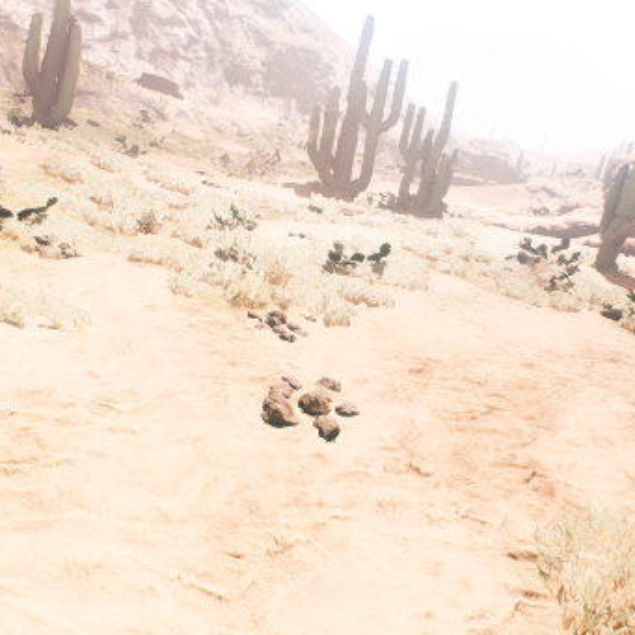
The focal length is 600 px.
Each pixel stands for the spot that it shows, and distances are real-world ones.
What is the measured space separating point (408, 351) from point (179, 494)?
2.99 m

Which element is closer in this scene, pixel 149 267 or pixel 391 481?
pixel 391 481

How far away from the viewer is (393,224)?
509 inches

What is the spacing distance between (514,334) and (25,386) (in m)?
4.99

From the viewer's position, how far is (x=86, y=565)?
2140mm

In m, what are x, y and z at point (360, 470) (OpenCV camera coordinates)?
(0.22, 0.78, 3.15)

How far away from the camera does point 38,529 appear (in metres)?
2.30

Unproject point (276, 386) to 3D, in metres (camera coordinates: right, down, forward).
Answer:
(-0.26, 0.43, 3.83)

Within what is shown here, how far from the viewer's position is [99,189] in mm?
9507

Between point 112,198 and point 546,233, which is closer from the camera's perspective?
point 112,198

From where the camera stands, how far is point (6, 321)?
13.2 ft

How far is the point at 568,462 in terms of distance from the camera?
12.2ft

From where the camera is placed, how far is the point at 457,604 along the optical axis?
235 centimetres

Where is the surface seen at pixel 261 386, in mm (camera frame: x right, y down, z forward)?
(-366, 442, 3960)

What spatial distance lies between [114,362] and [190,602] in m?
2.01

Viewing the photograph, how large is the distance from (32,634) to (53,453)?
100 centimetres

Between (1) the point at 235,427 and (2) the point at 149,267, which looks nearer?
(1) the point at 235,427

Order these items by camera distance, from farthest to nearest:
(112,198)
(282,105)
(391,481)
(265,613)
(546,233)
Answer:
(282,105), (546,233), (112,198), (391,481), (265,613)

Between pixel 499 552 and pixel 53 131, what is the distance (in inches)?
642

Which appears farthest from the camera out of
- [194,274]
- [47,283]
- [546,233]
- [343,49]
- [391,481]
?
[343,49]

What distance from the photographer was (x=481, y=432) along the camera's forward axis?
395 centimetres

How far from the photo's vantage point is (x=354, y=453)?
3301 mm

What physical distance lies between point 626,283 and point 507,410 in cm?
950
